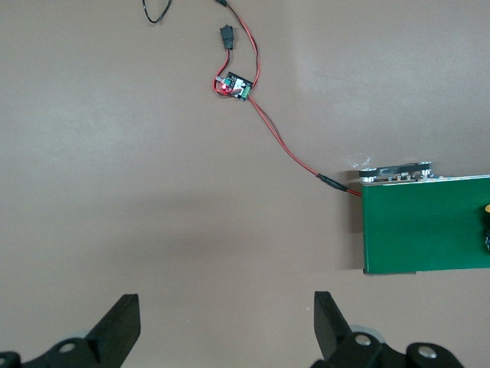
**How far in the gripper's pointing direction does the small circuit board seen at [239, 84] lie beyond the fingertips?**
Roughly 14.9 inches

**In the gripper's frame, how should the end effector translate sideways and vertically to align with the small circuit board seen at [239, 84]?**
Left by 0.2 inches and up by 8.3 inches

